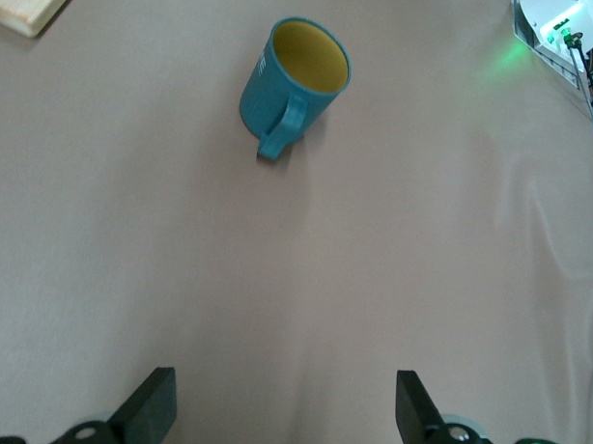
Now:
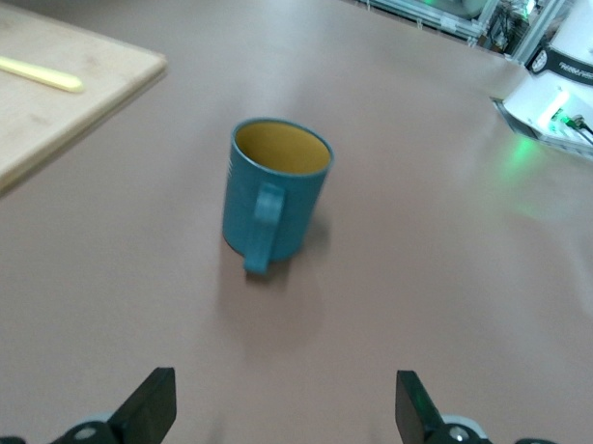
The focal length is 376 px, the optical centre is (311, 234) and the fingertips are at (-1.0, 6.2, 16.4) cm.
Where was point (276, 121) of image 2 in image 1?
[309, 22]
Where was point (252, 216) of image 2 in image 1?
[279, 120]
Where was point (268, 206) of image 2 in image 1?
[294, 115]
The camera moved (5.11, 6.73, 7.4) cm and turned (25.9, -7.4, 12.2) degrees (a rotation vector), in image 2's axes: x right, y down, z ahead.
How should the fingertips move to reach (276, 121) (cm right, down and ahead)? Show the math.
Same point in image 1: (309, 22)
Lens distortion: small
With the camera's turn undone = (309, 22) rotated by (-25.9, 7.4, -12.2) degrees = (333, 209)
Parallax in y = 209 − 121 = 88 px
Pixels from centre = 209 − 234 = -25 px
Depth = (focal length × move down − pixels from centre × move ahead) ÷ parallax = (376 × 6.73 − (-25) × 7.4) ÷ 88 = (2530.48 − (-185)) ÷ 88 = 2715.48 ÷ 88 = 30.9 cm
Right of the camera = (x − centre x) × depth ÷ focal length = (276 − 311) × 30.9 ÷ 376 = -2.9 cm
Down from the camera = (y − centre y) × depth ÷ focal length = (121 − 234) × 30.9 ÷ 376 = -9.3 cm
Offset = (right, down, depth) − fingertips = (-2.9, -9.3, 30.9) − (-1.0, 6.2, 16.4) = (-1.9, -15.5, 14.5) cm
Would the fingertips close on that exact spot? no
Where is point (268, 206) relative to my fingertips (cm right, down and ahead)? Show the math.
Same point in image 1: (294, 115)
Lens distortion: small
With the camera's turn undone = (294, 115) rotated by (-25.9, 7.4, -12.2) degrees = (337, 289)
Parallax in y = 289 − 206 = 83 px
Pixels from centre = 289 − 234 = 55 px
Depth = (focal length × move down − pixels from centre × move ahead) ÷ parallax = (376 × 6.73 − 55 × 7.4) ÷ 83 = (2530.48 − 407) ÷ 83 = 2123.48 ÷ 83 = 25.6 cm
Right of the camera = (x − centre x) × depth ÷ focal length = (268 − 311) × 25.6 ÷ 376 = -2.9 cm
Down from the camera = (y − centre y) × depth ÷ focal length = (206 − 234) × 25.6 ÷ 376 = -1.9 cm
Offset = (right, down, depth) − fingertips = (-2.9, -1.9, 25.6) − (-1.0, 6.2, 16.4) = (-1.9, -8.1, 9.2) cm
Would the fingertips close on that exact spot? no
